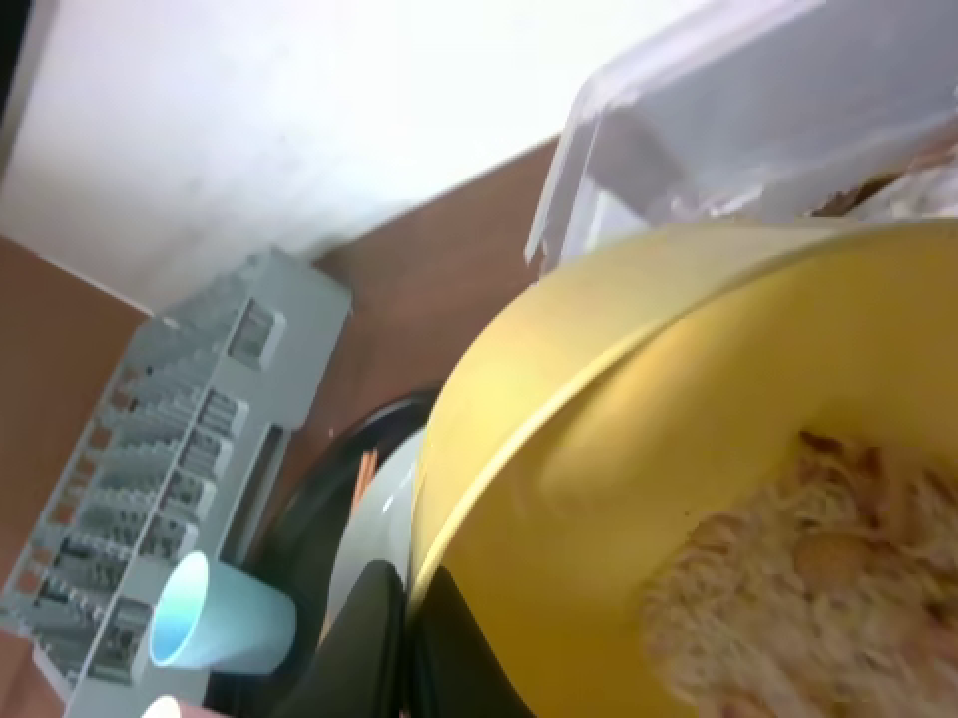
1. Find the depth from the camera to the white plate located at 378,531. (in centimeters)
Approximately 43.5 centimeters.
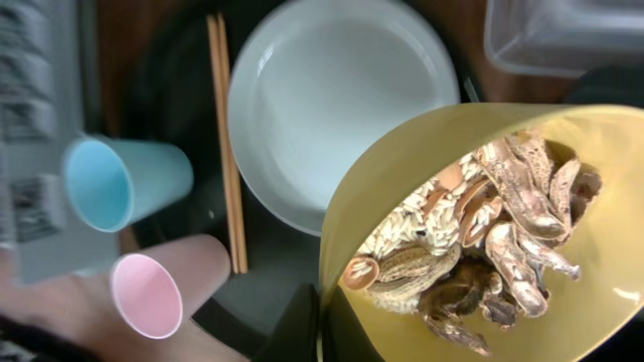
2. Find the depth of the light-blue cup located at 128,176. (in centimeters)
Approximately 24.9 centimeters.
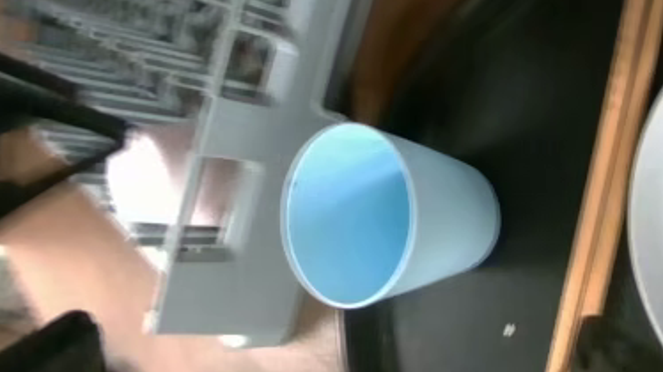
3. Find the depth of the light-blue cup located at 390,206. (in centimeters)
Approximately 28.7 centimeters.
